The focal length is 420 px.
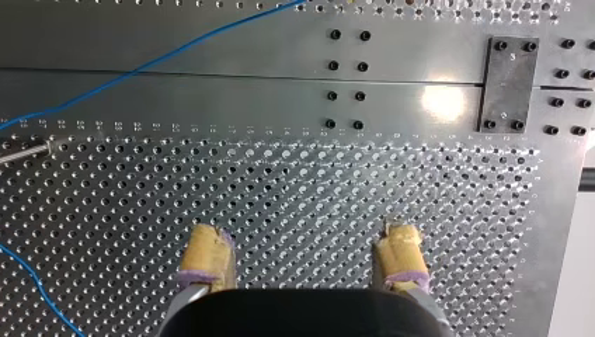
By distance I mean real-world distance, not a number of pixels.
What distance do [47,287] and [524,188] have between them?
549 millimetres

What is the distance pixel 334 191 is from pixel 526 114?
218mm

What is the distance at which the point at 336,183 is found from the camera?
465mm

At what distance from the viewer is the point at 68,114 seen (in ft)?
1.42

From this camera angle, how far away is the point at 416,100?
1.463ft

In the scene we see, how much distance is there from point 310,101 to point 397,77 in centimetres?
9.3

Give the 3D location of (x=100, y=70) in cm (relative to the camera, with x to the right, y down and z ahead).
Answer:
(-19.9, -11.0, 42.6)

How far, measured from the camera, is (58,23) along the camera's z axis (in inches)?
16.21

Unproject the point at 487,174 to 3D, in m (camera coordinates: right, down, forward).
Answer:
(0.208, -0.006, 0.468)

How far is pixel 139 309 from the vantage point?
1.626 ft

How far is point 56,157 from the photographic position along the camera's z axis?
0.45m

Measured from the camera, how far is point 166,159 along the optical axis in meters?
0.45

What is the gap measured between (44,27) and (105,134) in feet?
0.38

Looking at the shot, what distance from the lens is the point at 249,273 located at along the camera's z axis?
1.617ft

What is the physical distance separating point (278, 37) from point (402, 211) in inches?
9.07

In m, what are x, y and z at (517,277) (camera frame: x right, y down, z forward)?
(0.256, 0.114, 0.499)

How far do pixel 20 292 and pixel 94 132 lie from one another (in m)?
0.21

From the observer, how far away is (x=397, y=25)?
42.7 centimetres
